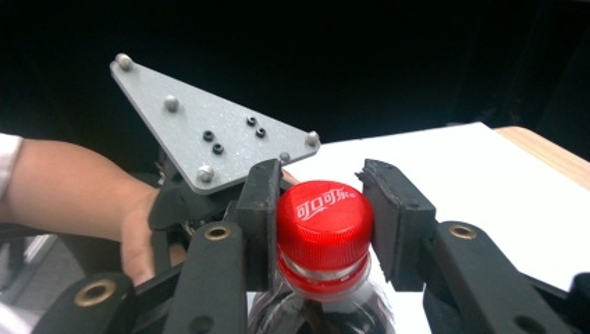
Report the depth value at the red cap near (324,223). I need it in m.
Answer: 0.099 m
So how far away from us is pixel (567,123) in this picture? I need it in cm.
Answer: 122.9 cm
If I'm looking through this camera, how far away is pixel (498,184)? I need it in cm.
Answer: 42.9 cm
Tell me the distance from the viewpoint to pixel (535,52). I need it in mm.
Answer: 1154 mm
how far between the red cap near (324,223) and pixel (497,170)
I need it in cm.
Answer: 46.6 cm
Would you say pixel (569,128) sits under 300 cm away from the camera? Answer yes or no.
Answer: yes
